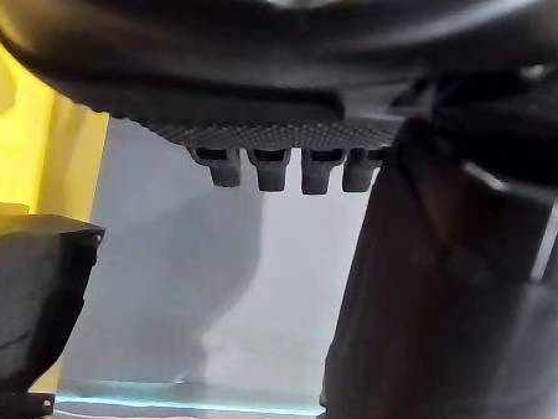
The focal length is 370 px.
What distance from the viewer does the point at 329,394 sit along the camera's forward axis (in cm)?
6.8

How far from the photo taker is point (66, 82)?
0.060m

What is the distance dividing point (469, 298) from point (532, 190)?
0.049ft

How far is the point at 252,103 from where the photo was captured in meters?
0.062

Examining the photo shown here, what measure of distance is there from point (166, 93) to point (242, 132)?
21 mm

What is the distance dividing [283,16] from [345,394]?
59 mm

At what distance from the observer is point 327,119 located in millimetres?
64

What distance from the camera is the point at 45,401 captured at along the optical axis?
264 mm

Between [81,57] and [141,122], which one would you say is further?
[141,122]

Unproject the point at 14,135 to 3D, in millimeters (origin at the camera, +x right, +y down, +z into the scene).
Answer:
(-161, -44, 237)

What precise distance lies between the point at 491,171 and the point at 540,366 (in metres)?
0.026

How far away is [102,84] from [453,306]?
0.198 ft

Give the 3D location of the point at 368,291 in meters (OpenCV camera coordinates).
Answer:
(0.015, 0.013, 0.059)

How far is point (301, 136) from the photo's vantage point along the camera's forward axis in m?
0.079

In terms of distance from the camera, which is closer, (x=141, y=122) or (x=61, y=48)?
(x=61, y=48)

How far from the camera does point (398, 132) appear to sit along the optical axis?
0.063 metres

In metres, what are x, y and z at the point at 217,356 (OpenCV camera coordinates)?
(-0.140, 0.338, 0.838)

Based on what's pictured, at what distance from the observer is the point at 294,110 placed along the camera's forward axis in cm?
6.4

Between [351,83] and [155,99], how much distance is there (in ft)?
0.106

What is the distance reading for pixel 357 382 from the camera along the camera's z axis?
0.060m
